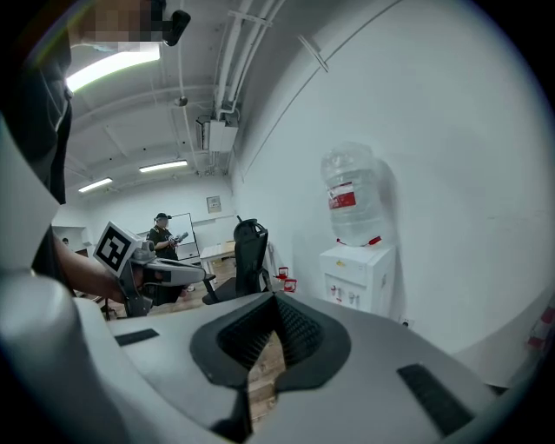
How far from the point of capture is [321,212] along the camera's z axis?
97.6 centimetres

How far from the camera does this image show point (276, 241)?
1.771m

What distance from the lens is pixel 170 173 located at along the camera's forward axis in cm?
289.8

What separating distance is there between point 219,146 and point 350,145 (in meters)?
2.653

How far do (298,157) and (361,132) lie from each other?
59.9 centimetres

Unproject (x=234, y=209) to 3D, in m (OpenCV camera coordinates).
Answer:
(-1.348, -0.380, 3.958)

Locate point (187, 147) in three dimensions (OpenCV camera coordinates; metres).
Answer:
(-2.112, -1.759, 2.488)

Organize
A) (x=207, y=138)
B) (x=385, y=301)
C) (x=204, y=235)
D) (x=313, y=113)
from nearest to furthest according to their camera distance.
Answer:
(x=385, y=301) < (x=313, y=113) < (x=207, y=138) < (x=204, y=235)

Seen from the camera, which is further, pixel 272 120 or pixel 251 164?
pixel 251 164

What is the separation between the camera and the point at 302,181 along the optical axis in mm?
1110

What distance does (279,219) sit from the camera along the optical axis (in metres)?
1.601

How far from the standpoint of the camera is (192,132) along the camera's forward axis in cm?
190.8

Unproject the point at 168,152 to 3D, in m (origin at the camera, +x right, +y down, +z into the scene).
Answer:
(-2.558, -1.652, 2.372)

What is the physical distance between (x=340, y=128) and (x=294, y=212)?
818 mm

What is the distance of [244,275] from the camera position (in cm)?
90.4

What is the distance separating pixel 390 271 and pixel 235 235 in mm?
954

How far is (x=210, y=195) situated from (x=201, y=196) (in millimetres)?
261

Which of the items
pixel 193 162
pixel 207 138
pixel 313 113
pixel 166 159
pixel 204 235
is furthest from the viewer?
pixel 204 235

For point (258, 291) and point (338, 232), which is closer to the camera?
point (338, 232)

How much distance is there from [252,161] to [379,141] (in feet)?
6.363

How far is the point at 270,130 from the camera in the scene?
55.76 inches

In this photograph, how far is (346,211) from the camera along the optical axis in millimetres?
528

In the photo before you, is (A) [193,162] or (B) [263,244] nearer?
(B) [263,244]
